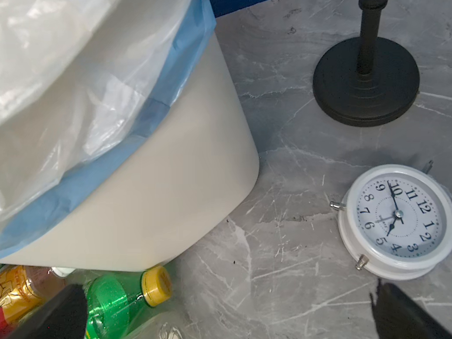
How far does the white alarm clock sit to either side of the jaws? Write numbers in words. right by six inches
Determine how far the end effector tips are from the yellow cap at [156, 283]. Write numbers in words. eight inches
Tell me how much farther the gripper must advance to line up with the white alarm clock. Write numbers in words. five inches
